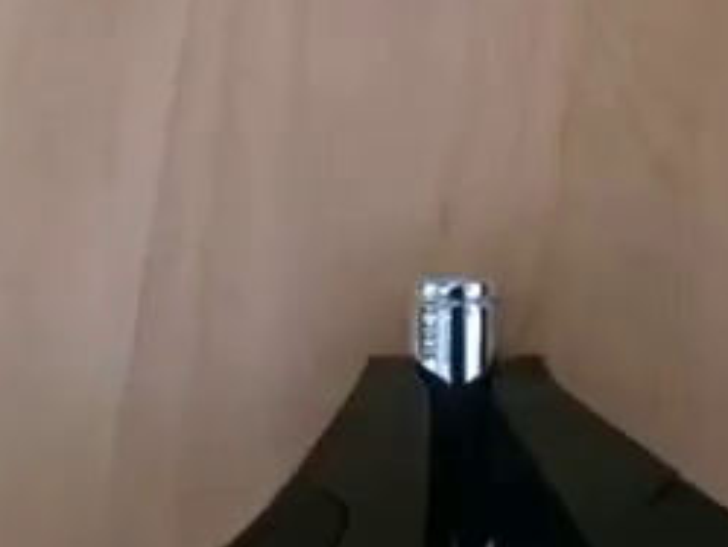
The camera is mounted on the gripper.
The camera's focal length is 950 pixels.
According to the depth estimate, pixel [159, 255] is 4 inches from the camera.
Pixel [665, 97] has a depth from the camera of 4 inches.
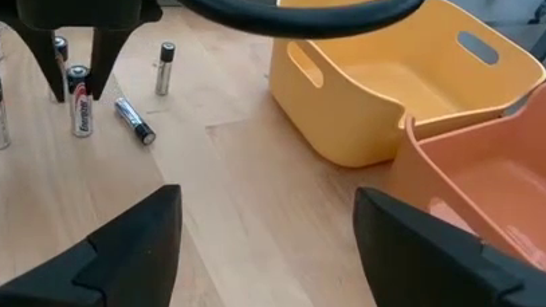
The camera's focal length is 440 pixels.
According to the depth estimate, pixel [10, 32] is 13 inches from the camera.
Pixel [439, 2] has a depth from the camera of 16 inches.
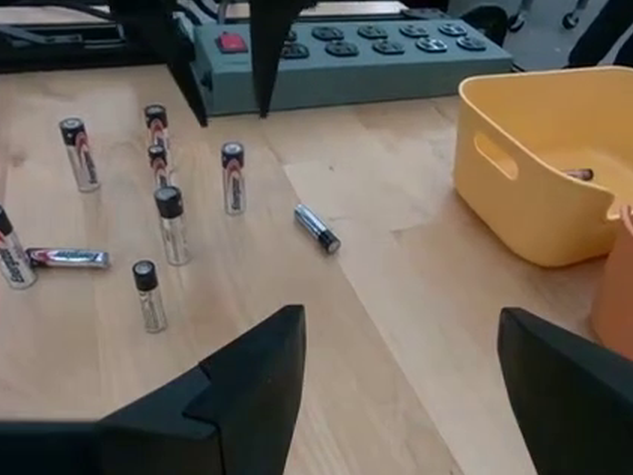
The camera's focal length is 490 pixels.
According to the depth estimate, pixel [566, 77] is 15 inches from the camera.
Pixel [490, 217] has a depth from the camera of 13 inches.
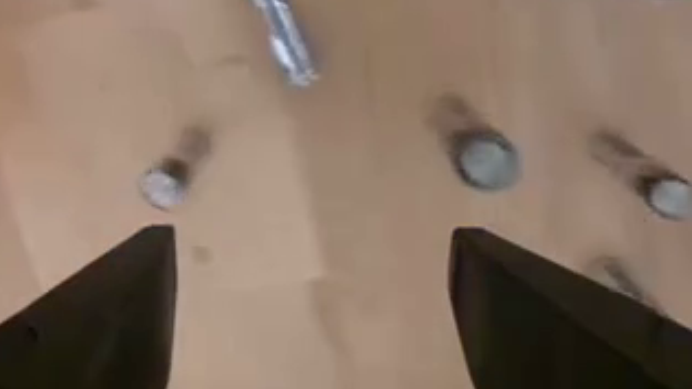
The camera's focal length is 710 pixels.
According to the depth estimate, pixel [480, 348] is 4 inches from the camera.
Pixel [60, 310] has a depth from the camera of 3 inches.
